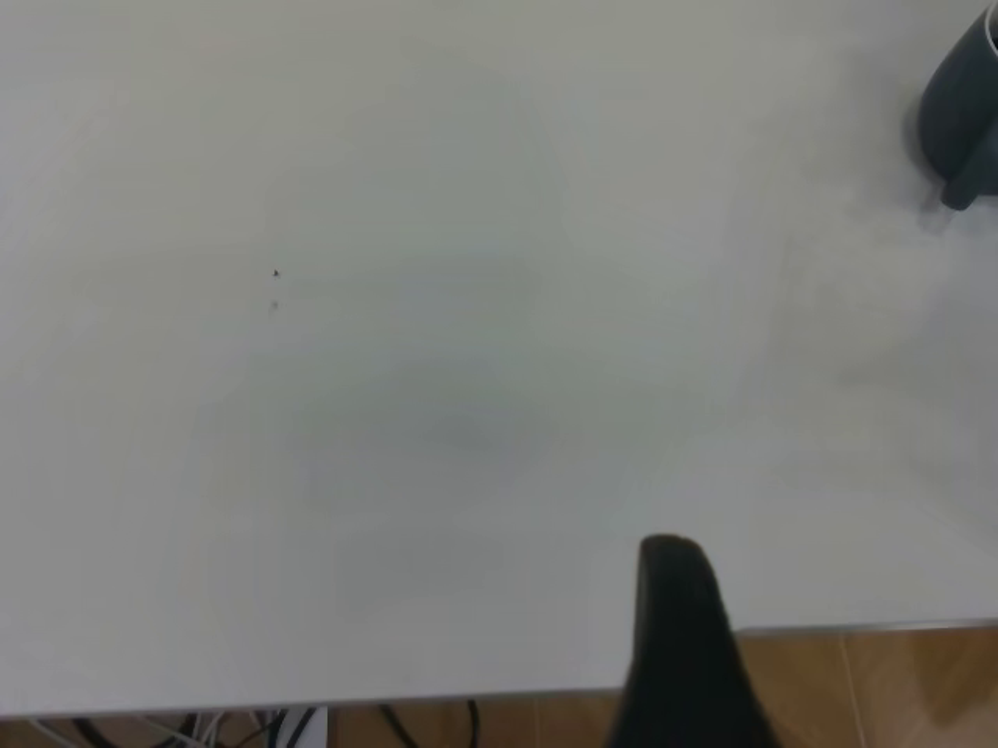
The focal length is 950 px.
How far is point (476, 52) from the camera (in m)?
0.595
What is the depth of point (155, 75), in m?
0.579
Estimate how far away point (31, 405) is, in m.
0.494
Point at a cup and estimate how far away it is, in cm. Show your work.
Position in the image: (961, 108)
Edges: (956, 44), (956, 209)
Size in pixels = 209 - 44 = 165 px
Actual size ~ 9.2 cm
Distance = focal length * actual size / size in pixels = 950 * 9.2 / 165 = 53.0 cm
